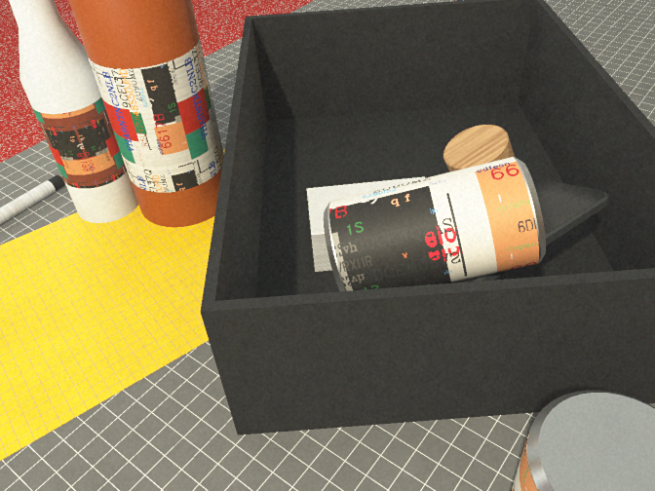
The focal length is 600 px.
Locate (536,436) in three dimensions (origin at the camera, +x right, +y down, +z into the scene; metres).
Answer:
(0.090, 0.083, 0.257)

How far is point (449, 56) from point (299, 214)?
0.249 m

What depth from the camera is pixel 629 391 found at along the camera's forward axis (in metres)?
0.376

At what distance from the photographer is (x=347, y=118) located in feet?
2.210

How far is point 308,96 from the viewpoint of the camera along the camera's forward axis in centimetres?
66.2

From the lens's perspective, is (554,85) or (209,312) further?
(554,85)

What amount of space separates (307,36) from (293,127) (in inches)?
3.89

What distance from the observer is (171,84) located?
0.464 metres

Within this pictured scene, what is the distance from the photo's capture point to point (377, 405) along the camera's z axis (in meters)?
0.374

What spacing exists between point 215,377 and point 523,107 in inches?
17.71

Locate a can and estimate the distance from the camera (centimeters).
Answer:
(437, 229), 33.5 centimeters

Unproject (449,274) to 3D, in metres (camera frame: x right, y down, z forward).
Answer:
(0.071, 0.017, 0.347)

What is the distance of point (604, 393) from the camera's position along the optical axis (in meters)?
0.270

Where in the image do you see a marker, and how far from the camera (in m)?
(10, 209), 0.570 m

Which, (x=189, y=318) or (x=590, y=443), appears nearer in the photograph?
(x=590, y=443)

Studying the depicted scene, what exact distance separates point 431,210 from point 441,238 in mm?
16

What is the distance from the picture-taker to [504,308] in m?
0.318

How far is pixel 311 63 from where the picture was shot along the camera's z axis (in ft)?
2.087

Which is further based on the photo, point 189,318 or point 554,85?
point 554,85
